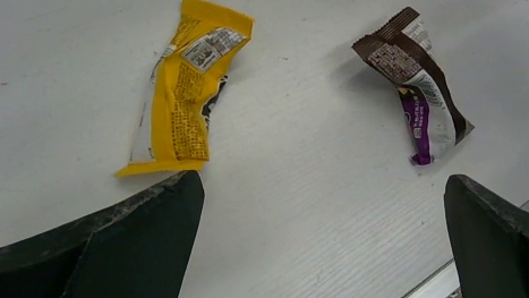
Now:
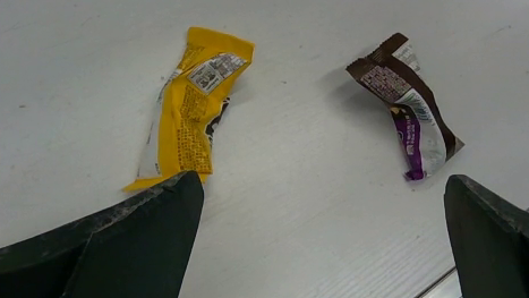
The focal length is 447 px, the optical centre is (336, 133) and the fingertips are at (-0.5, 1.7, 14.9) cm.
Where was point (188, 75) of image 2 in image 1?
[182, 52]
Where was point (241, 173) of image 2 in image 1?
[240, 156]
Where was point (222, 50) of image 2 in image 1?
[219, 25]
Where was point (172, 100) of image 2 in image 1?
[166, 80]
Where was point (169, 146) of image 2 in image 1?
[163, 130]
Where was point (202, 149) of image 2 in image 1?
[198, 133]
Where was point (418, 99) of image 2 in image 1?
[428, 81]
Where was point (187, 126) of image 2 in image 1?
[182, 109]
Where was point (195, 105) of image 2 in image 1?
[190, 85]
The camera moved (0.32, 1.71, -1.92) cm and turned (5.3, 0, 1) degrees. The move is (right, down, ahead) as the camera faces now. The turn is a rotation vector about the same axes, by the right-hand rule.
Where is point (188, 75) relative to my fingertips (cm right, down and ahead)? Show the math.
In image 1: (182, 52)
Lens distortion: small
With the camera's turn undone = (182, 52) rotated by (-5.3, 0, -1) degrees = (183, 97)
Disparity in y = 97 - 75 = 22 px
Pixels from centre = 97 - 133 = -36 px
Depth = (focal length * move down - pixels from centre * move ahead) / disparity = (447 * 1.71 - (-36) * (-1.92)) / 22 = (764.37 - 69.12) / 22 = 695.25 / 22 = 31.6 cm
Right of the camera = (x - centre x) * depth / focal length = (188 - 336) * 31.6 / 447 = -10.5 cm
Down from the camera = (y - centre y) * depth / focal length = (75 - 133) * 31.6 / 447 = -4.1 cm
Offset = (right, down, depth) - fingertips = (-10.5, -4.1, 31.6) - (-0.5, 1.7, 14.9) = (-10.0, -5.8, 16.7) cm
Would closing now pinch that exact spot? no
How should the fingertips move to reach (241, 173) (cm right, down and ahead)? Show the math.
In image 1: (240, 156)
Lens distortion: small
With the camera's turn undone = (240, 156) rotated by (-5.3, 0, -1) degrees = (240, 199)
Disparity in y = 199 - 173 = 26 px
Pixels from centre = 199 - 133 = 66 px
Depth = (focal length * move down - pixels from centre * move ahead) / disparity = (447 * 1.71 - 66 * (-1.92)) / 26 = (764.37 - (-126.72)) / 26 = 891.09 / 26 = 34.3 cm
Right of the camera = (x - centre x) * depth / focal length = (241 - 336) * 34.3 / 447 = -7.3 cm
Down from the camera = (y - centre y) * depth / focal length = (173 - 133) * 34.3 / 447 = 3.1 cm
Offset = (right, down, depth) - fingertips = (-7.3, 3.1, 34.3) - (-0.5, 1.7, 14.9) = (-6.8, 1.4, 19.4) cm
Would closing now pinch that exact spot? no
